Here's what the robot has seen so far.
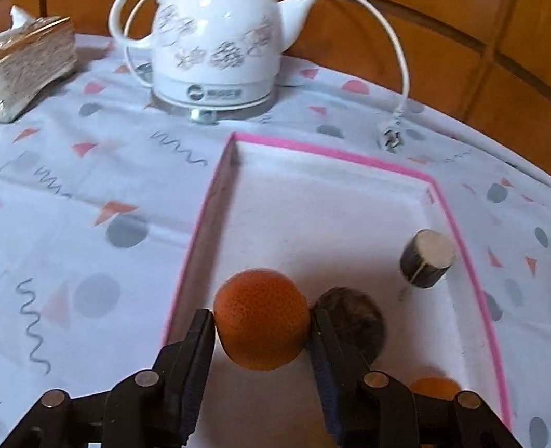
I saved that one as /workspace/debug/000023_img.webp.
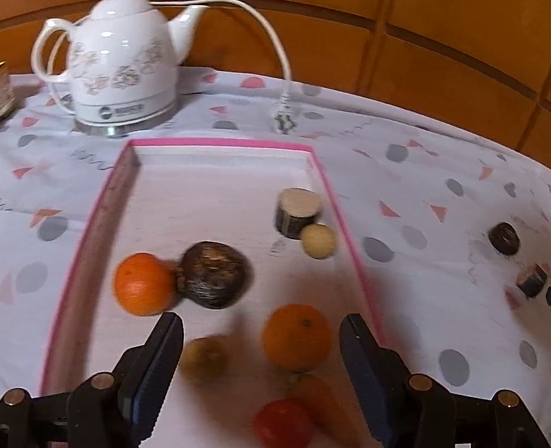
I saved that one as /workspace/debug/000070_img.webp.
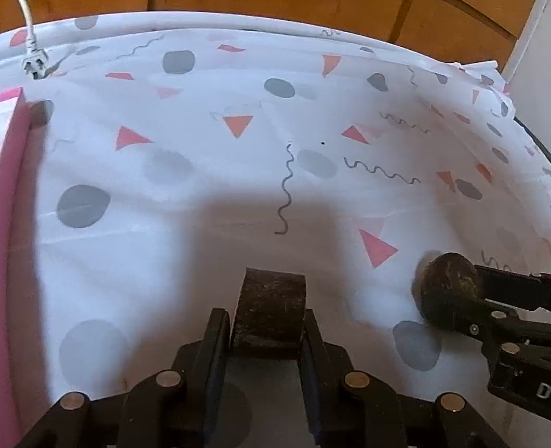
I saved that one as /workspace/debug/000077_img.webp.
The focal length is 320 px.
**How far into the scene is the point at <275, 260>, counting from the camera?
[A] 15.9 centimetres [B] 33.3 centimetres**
[A]

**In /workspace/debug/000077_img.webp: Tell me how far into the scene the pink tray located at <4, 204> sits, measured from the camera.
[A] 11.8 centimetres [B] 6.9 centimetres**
[A]

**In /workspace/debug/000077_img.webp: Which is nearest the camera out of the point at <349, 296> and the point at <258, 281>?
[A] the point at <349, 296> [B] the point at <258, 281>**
[B]

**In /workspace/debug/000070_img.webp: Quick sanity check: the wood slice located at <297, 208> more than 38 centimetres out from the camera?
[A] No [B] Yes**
[A]

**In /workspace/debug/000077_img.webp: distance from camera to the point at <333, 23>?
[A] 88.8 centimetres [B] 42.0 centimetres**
[B]

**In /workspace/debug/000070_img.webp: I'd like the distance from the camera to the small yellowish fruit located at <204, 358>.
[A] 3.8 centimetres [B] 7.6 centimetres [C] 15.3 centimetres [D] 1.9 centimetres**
[C]

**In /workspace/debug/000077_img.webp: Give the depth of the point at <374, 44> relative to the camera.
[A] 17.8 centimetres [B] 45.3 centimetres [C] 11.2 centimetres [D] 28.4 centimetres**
[B]

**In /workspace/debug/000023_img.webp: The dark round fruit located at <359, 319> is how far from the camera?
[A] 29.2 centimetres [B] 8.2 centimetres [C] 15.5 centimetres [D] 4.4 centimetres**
[C]

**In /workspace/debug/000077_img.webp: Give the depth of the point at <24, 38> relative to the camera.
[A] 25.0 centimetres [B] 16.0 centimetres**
[A]

